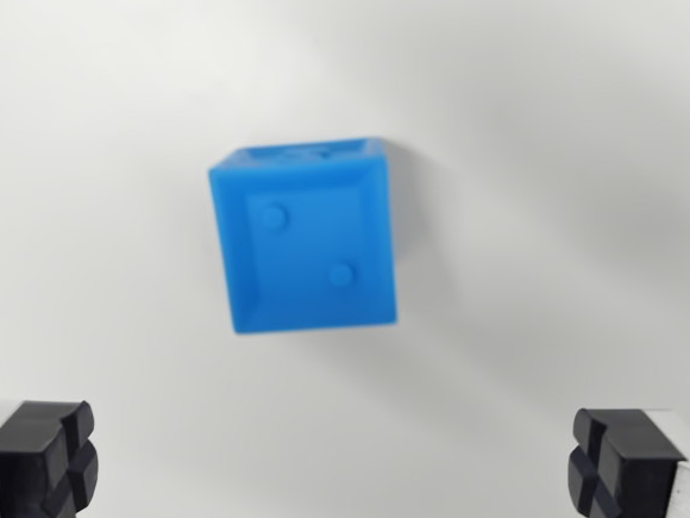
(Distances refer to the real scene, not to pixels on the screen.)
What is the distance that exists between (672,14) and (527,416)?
0.166 meters

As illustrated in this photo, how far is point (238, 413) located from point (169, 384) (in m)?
0.032

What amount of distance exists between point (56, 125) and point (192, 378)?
114 mm

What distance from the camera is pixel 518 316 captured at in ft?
0.815

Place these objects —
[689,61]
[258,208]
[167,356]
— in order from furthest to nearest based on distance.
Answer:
[167,356], [689,61], [258,208]

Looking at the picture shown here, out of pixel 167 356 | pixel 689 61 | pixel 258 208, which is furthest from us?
pixel 167 356

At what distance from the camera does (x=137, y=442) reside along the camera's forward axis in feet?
0.871

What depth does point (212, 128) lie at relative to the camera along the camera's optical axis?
23.0 centimetres

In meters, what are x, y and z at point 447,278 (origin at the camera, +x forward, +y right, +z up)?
(0.244, 0.042, -0.008)

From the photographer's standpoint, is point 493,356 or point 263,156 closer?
point 263,156

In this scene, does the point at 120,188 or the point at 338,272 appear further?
the point at 120,188

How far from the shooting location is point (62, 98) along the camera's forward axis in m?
0.228

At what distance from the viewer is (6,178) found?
0.236m

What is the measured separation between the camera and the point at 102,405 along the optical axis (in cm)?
26.1

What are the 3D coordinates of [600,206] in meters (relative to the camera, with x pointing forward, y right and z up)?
(0.236, 0.100, 0.020)

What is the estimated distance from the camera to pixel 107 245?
0.242 metres

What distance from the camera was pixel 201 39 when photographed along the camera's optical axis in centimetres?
22.2

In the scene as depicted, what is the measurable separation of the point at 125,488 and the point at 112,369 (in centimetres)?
5.8

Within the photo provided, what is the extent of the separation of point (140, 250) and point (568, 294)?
0.174 m

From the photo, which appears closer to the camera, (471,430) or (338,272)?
(338,272)

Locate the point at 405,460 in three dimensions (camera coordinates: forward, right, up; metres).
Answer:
(0.267, 0.027, -0.089)

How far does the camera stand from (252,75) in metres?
0.225

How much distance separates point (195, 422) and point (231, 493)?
0.126 ft
